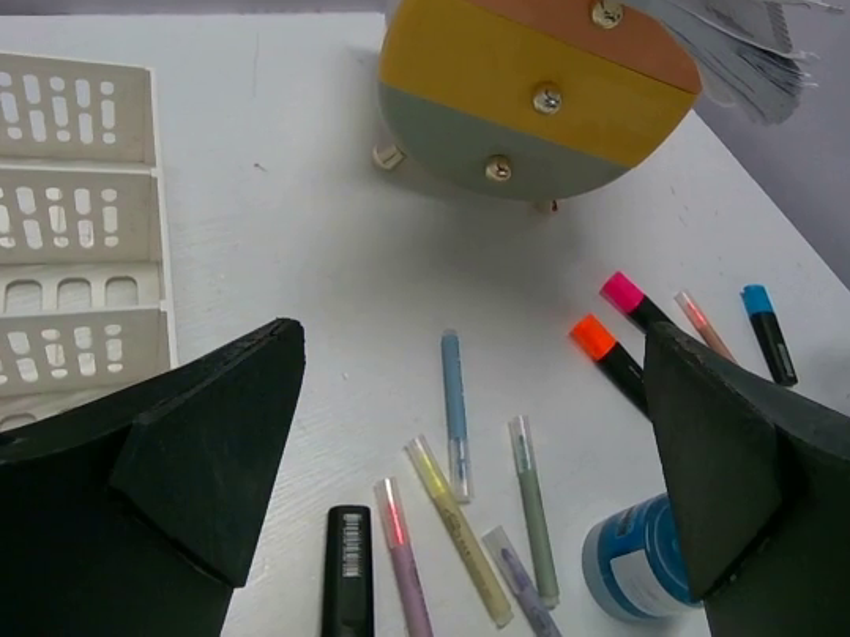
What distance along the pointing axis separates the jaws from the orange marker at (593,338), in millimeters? 188 mm
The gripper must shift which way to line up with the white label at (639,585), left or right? Right
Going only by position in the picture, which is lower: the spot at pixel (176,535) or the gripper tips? The spot at pixel (176,535)
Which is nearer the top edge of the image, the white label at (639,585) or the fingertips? The fingertips
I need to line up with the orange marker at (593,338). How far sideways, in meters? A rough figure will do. Right 0.08 m
